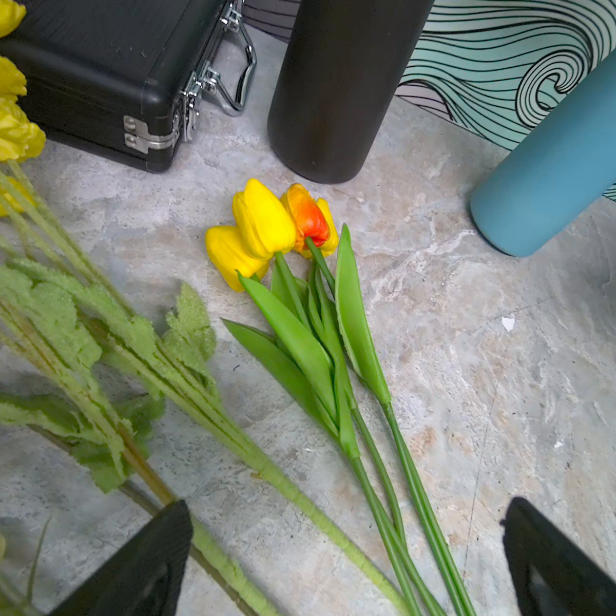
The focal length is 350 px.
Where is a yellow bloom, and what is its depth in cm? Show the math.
Pixel: (266, 223)
Endpoints: (238, 227), (285, 208)
Span in the image = √((285 − 238)² + (227 − 208)²) = 51 px
Physical span ≈ 3.1 cm
Distance from the camera = focal length × physical span ÷ span in the image = 350 × 3.1 ÷ 51 = 21.3 cm
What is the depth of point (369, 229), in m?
0.342
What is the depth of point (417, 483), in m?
0.231
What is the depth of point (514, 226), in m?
0.378
